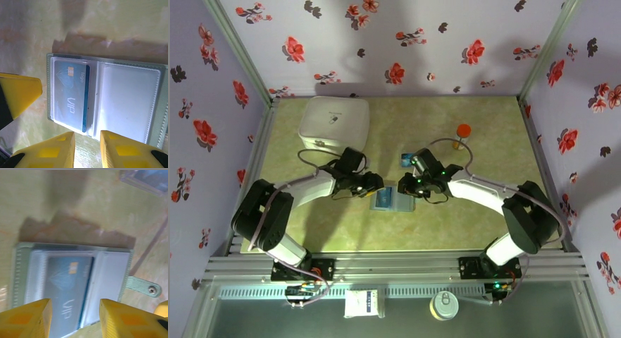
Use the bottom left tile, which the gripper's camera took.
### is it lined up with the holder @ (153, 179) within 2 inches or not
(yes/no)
no

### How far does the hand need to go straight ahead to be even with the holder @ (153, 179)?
11.6 centimeters

